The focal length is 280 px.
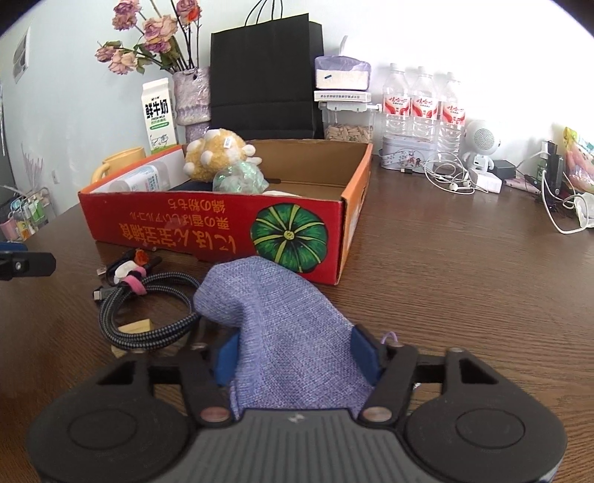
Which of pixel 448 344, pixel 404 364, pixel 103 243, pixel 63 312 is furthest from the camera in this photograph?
pixel 103 243

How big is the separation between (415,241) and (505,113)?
0.51m

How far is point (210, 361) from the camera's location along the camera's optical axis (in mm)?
84

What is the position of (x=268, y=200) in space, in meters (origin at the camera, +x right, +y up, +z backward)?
(-0.020, 0.046, -0.184)

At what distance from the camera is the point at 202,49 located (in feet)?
1.79

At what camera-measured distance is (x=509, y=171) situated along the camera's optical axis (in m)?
0.45

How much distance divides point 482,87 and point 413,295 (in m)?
0.58

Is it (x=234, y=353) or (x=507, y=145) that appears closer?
(x=234, y=353)

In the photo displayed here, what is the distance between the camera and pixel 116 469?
3.2 centimetres

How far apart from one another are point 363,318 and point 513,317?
0.13m

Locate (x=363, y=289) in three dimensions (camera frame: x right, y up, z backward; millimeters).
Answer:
(51, -17, -210)

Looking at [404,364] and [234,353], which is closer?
[404,364]

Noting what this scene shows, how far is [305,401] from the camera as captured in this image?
118 millimetres

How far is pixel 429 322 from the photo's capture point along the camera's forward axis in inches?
7.01

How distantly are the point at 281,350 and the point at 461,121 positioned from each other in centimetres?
58.9

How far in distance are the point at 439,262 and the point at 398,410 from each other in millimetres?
214

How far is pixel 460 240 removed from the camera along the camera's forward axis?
0.883ft

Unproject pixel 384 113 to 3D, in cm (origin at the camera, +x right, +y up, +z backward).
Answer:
(18.2, 32.7, -49.8)

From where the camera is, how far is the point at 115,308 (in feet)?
0.57

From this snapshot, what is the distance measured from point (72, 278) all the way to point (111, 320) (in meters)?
0.14

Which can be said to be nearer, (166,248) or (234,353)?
(234,353)

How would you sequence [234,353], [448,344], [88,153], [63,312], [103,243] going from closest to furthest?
[234,353]
[448,344]
[63,312]
[103,243]
[88,153]

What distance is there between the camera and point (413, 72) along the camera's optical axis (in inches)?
17.60
